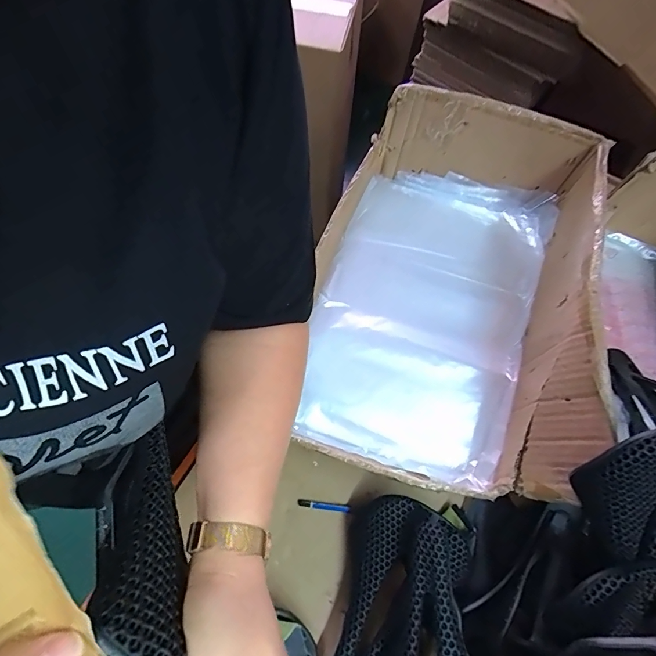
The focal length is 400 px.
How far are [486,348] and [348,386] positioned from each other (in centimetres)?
18.8

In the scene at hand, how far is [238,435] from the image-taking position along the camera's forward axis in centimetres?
26.9

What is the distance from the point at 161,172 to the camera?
0.553 feet

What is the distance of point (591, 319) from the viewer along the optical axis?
38.6 centimetres

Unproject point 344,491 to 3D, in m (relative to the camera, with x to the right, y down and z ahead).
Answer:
(0.021, 0.209, 0.509)

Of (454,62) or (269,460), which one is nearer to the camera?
(269,460)

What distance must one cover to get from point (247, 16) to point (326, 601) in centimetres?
54.1

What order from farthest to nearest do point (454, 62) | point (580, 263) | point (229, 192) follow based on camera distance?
point (454, 62), point (580, 263), point (229, 192)

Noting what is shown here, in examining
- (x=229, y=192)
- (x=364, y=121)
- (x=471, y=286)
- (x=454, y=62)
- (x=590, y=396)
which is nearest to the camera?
(x=229, y=192)

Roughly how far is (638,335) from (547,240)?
167mm

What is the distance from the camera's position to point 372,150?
0.553 metres

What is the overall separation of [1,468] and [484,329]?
0.506m

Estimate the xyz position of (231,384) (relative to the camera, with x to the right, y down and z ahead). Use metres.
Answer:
(-0.069, 0.040, 0.285)

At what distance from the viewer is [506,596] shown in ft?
1.348

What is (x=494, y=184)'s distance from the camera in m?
0.581

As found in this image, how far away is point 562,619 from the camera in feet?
1.166

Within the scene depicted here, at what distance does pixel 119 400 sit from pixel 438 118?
508mm

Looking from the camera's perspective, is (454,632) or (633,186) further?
(633,186)

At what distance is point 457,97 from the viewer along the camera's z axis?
1.597 feet

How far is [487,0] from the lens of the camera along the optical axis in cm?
63.3

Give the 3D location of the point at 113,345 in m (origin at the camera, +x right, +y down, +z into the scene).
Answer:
(-0.100, 0.008, 0.186)

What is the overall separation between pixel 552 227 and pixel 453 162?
16.6 centimetres
